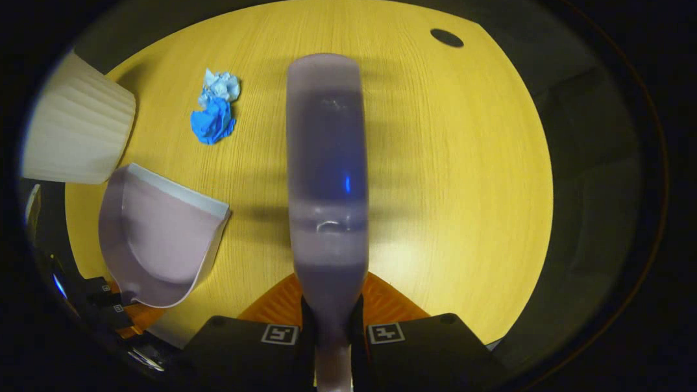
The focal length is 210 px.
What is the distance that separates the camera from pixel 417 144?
18.6 cm

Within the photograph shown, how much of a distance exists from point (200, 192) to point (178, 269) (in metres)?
0.123

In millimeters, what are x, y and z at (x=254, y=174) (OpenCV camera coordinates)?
(-89, -23, 182)

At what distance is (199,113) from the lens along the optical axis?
0.143 metres

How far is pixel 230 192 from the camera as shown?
0.180 m

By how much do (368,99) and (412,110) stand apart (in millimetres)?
46

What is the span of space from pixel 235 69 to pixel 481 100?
304mm

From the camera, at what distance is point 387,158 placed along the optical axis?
7.27 inches

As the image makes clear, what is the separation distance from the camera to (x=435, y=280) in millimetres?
185

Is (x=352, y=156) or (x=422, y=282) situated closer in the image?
(x=352, y=156)

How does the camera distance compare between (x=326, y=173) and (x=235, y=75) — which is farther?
(x=235, y=75)

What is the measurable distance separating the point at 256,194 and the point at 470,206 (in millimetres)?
214

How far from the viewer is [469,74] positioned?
0.636ft

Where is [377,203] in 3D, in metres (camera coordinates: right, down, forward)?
(0.026, 0.008, 0.183)

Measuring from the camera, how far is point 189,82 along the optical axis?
0.175 meters

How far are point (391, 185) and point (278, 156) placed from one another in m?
0.108

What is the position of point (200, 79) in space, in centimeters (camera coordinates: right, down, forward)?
(-18.6, -17.2, 17.6)

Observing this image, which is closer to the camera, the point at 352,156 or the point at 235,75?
the point at 352,156

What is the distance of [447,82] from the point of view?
0.628ft

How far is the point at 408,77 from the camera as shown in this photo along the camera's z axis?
189 millimetres
